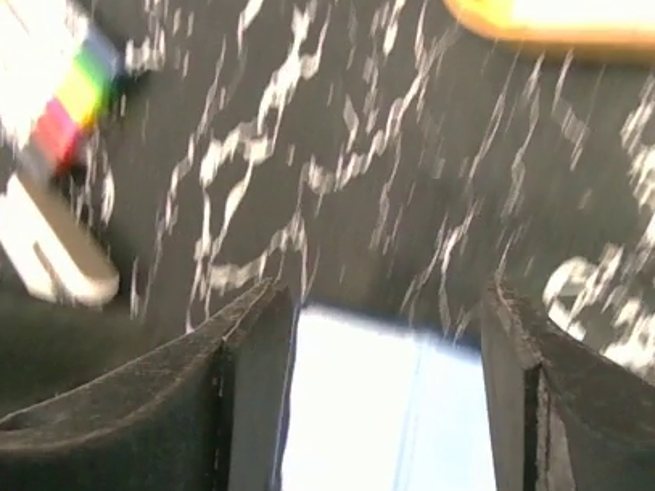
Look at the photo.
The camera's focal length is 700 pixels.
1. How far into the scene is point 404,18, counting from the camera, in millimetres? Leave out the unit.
338
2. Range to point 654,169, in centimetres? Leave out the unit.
27
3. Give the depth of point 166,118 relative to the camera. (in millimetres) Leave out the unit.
431
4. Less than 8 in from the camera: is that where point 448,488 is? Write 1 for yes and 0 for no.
0
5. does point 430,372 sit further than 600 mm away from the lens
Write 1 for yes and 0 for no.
0
